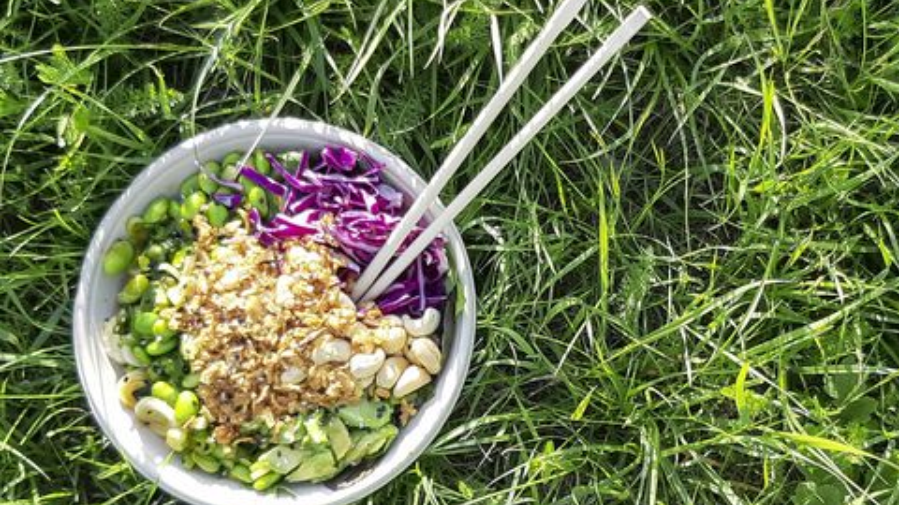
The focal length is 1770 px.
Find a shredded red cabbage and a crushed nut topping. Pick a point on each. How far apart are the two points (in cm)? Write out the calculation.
Shredded red cabbage: pixel (349, 219), depth: about 84.9 cm
Crushed nut topping: pixel (268, 328), depth: about 81.1 cm
Difference in the image plane: about 5.9 cm
Depth difference = 84.9 - 81.1 = 3.8 cm
Distance = sqrt(difference in the image plane^2 + depth difference^2) = sqrt(5.9^2 + 3.8^2) = 7.0 cm
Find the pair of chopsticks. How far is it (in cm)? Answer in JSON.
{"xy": [476, 129], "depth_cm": 78.8}
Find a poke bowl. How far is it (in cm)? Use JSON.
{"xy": [268, 320], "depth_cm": 81.1}
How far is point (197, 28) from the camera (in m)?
0.897
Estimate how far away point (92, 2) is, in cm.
87.9
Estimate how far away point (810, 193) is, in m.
0.891
